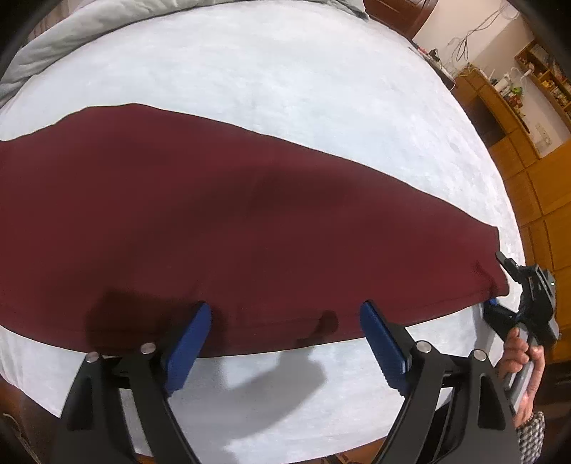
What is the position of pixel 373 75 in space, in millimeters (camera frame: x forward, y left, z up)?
(337, -191, 359)

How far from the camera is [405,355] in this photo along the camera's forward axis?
0.067 meters

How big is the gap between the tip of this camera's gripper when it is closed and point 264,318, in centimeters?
1.7

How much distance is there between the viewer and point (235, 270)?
5.17 inches

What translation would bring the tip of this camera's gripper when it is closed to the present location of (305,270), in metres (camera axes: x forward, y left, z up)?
(0.015, -0.014, 0.017)

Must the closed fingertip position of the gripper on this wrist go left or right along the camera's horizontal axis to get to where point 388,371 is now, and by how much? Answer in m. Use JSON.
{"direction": "right", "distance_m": 0.044}

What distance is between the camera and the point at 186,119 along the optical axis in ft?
0.490

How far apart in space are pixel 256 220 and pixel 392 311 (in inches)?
5.16

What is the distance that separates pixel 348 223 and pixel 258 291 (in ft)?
0.283

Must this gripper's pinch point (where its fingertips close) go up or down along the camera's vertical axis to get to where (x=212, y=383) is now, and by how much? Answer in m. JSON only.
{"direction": "down", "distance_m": 0.056}

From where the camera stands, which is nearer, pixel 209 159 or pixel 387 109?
pixel 209 159

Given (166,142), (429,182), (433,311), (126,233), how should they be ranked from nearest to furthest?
(126,233) → (166,142) → (433,311) → (429,182)

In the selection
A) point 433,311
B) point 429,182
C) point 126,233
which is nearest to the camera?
point 126,233

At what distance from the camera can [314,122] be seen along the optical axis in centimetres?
22.2

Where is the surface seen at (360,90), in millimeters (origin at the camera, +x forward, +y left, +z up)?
(290, -131, 262)

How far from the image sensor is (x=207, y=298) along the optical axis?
4.82 inches

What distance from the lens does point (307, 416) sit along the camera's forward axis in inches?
4.91

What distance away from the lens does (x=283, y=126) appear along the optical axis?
205 millimetres

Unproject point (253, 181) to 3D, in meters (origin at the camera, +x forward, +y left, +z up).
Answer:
(0.145, 0.021, 0.043)

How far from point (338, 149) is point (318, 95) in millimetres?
104

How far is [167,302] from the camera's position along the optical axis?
0.114 metres

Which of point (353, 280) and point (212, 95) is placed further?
point (212, 95)

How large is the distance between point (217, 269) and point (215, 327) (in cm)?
3.6

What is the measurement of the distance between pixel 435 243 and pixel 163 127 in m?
0.284

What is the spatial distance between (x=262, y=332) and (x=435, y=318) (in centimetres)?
18.1

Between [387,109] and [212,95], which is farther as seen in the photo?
[387,109]

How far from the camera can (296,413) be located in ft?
0.405
